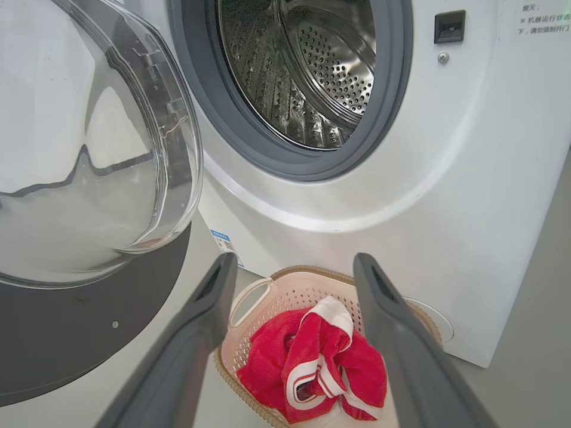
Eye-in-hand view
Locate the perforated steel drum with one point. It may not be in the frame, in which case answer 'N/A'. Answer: (x=316, y=71)
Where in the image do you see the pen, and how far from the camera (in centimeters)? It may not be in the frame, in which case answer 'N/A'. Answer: N/A
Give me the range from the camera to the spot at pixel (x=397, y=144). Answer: 33.4 cm
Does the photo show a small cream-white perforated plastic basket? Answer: Yes
